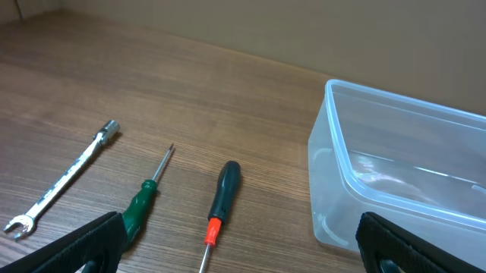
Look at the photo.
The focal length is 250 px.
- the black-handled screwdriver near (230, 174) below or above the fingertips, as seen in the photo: above
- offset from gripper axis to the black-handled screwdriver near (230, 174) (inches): left 0.5, down 3.3
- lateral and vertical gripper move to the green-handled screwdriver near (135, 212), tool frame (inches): left 3.8, down 3.4
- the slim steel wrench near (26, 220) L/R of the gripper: left
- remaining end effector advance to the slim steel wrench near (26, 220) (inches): 3.2
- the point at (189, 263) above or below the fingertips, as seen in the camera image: below
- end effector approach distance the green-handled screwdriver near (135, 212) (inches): 3.8
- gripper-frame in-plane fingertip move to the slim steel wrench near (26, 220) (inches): left 7.2, down 3.2
